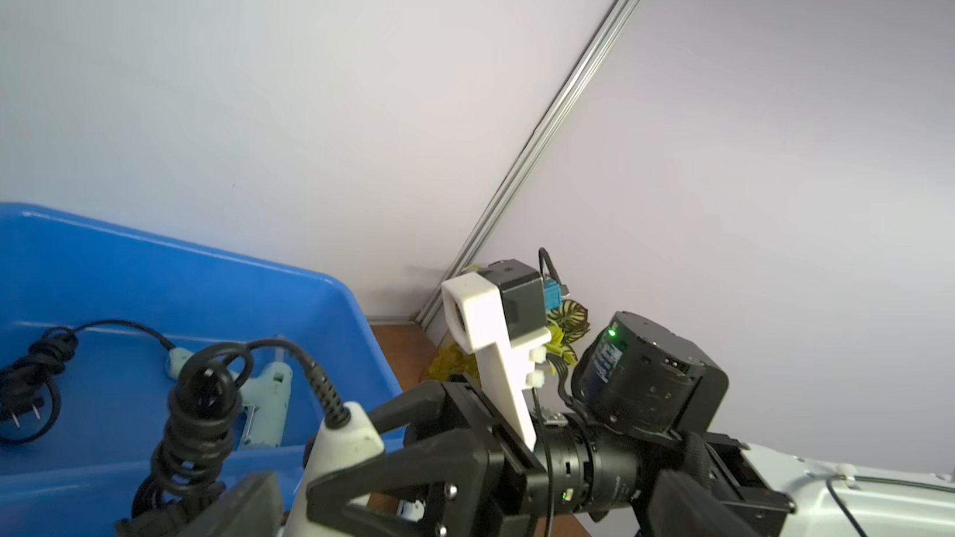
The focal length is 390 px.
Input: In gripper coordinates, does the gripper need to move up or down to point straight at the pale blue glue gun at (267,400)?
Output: Down
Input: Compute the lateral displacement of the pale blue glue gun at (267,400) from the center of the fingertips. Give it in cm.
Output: Left 22.2 centimetres
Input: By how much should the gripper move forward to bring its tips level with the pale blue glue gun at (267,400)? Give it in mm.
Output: Roughly 276 millimetres
